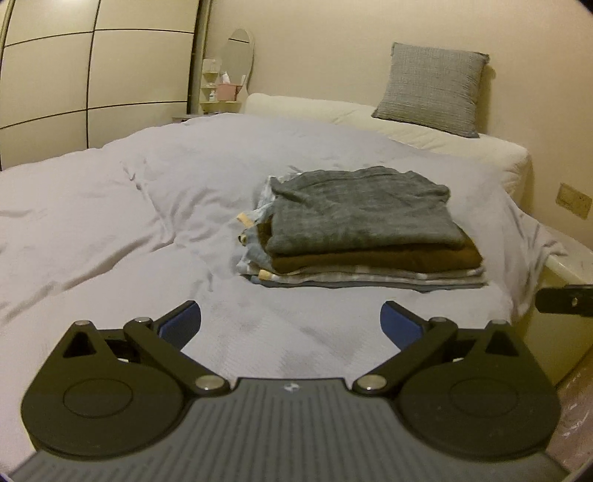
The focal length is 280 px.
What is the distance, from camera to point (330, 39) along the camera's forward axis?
1197mm

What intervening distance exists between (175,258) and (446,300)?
30.6 centimetres

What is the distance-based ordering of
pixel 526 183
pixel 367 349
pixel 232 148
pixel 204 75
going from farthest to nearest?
1. pixel 204 75
2. pixel 526 183
3. pixel 232 148
4. pixel 367 349

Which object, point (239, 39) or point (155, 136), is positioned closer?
point (155, 136)

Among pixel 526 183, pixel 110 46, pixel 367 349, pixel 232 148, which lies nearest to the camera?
pixel 367 349

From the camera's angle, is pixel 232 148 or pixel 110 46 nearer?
pixel 232 148

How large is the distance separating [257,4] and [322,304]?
2.134 m

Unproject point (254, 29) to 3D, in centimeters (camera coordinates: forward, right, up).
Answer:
(152.7, -28.6, 147.3)

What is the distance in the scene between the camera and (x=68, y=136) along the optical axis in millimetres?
1398

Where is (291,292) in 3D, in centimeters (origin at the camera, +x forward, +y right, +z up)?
(26.6, -0.3, -5.3)

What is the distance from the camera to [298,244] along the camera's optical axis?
0.275 metres

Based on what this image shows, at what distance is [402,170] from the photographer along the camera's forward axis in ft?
2.064

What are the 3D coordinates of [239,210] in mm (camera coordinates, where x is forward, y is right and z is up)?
(429, -86, 44)

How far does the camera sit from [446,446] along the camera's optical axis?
0.114 feet

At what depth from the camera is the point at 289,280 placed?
0.903 feet

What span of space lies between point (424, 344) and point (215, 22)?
267.1 centimetres

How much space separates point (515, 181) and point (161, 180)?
3.451ft

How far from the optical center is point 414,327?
0.304 ft

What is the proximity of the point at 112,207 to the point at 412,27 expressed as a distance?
1.342 metres

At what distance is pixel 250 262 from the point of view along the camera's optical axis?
29.0 centimetres

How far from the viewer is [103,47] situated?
1298 millimetres

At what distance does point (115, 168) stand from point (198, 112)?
5.754ft
